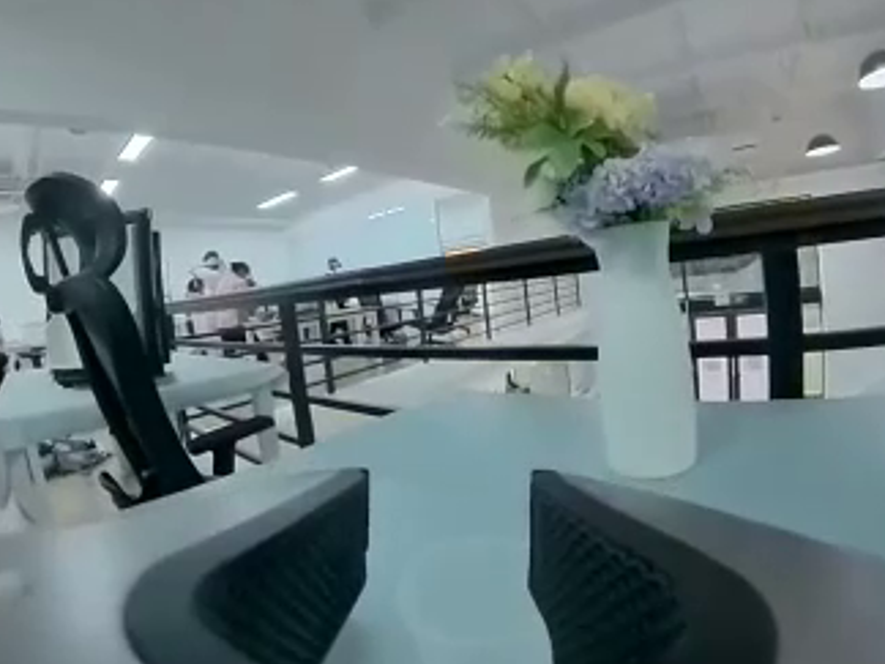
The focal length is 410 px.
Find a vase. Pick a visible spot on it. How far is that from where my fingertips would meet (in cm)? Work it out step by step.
Where the fingertips would meet: pixel (423, 474), depth ≈ 10.7 cm
Vase: pixel (643, 326), depth ≈ 36.7 cm
Ahead = object depth − fingertip depth = 36.7 − 10.7 = 26.0 cm
Right of the fingertips ≈ 18.9 cm
Down from the fingertips ≈ -0.9 cm
Total distance = √(ahead² + right² + down²) = √(26.0² + 18.9² + (-0.9)²) = 32.2 cm
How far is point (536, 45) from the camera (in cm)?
429.6
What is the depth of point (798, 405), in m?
0.430
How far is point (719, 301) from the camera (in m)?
6.179
